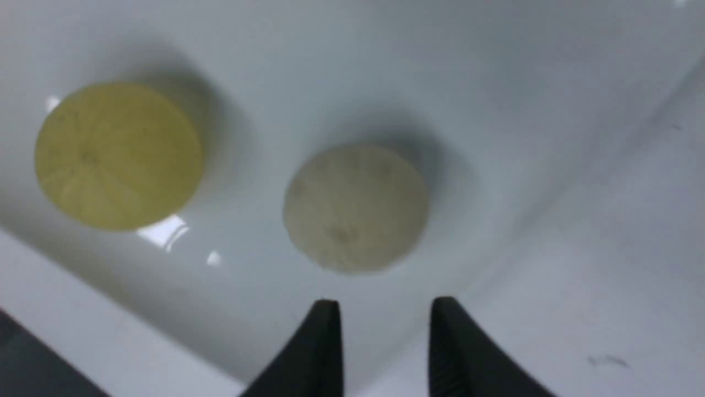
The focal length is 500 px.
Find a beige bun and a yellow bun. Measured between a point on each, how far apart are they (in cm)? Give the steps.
Beige bun: pixel (356, 207), depth ~ 18.6 cm
Yellow bun: pixel (119, 153), depth ~ 18.9 cm
Difference across the image ~ 9.1 cm
Depth difference = 18.9 - 18.6 = 0.3 cm
Straight-line distance = sqrt(difference across the image**2 + depth difference**2) = sqrt(9.1**2 + 0.3**2) = 9.1 cm
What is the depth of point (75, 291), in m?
0.243
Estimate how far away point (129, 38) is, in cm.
21.3
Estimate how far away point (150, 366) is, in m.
0.250
